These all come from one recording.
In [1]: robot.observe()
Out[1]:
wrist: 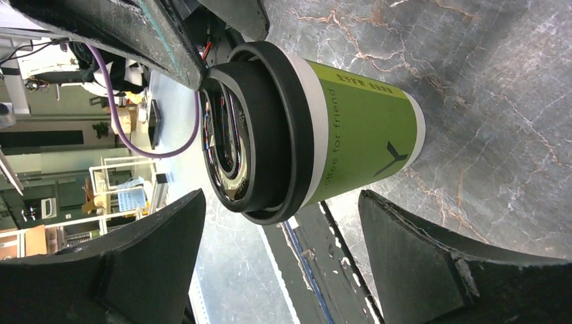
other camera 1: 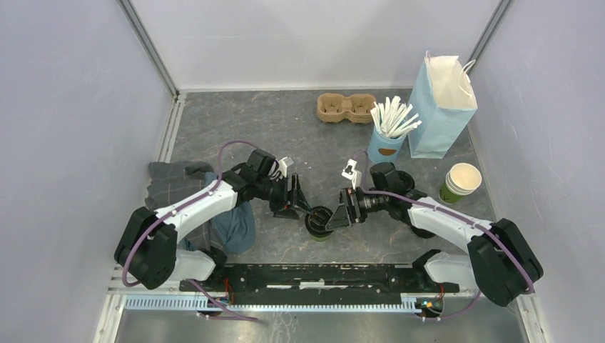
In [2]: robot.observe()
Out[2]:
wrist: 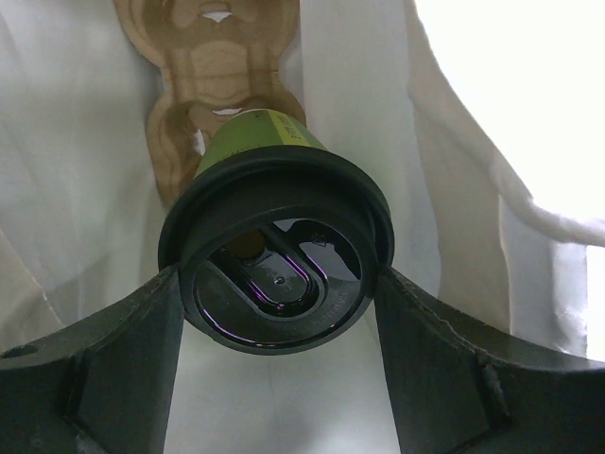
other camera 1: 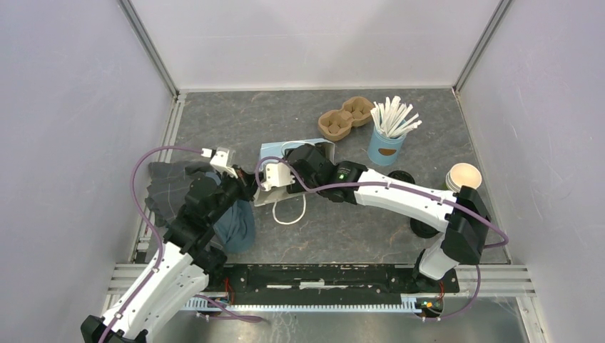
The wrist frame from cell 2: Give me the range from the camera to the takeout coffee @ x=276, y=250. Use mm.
Looks like 138mm.

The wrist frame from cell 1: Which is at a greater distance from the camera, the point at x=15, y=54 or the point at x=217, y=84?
The point at x=15, y=54, by depth.

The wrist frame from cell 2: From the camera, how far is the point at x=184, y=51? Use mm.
Around 273mm.

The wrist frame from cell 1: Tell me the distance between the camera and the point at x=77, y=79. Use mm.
The depth is 1179mm.

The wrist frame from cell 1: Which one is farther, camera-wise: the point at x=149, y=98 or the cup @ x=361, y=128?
the point at x=149, y=98

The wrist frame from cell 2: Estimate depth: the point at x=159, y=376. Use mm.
Maybe 107mm.

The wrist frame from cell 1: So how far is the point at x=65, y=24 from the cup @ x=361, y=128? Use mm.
My estimate is 135mm.

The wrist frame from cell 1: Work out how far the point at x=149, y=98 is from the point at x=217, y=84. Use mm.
I get 823mm.

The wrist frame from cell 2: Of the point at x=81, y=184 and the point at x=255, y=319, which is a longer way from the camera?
The point at x=81, y=184 sits farther back.

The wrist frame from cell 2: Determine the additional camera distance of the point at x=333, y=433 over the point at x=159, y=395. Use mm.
My estimate is 263mm.

